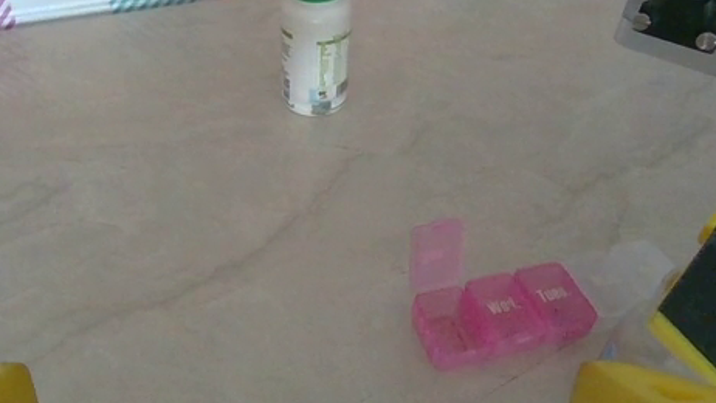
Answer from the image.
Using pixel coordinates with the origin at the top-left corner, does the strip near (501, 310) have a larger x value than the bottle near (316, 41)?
yes
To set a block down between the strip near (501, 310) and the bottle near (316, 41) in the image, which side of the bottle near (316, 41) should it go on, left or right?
right
